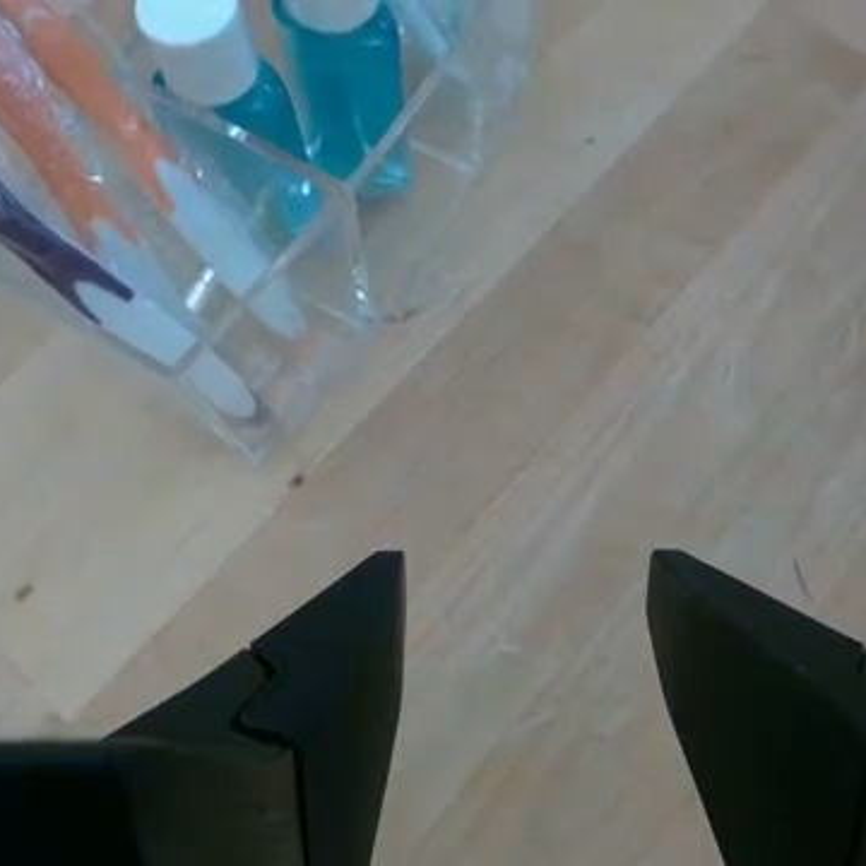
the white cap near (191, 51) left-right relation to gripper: Left.
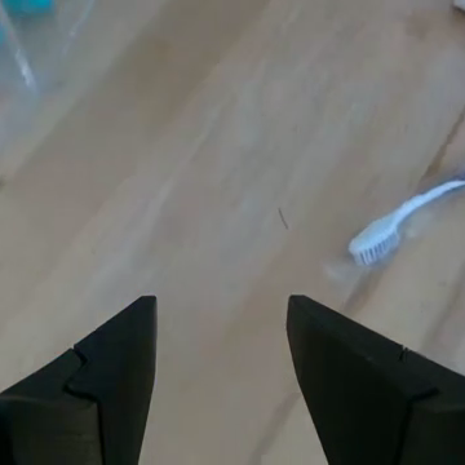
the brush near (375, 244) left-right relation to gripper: Right.
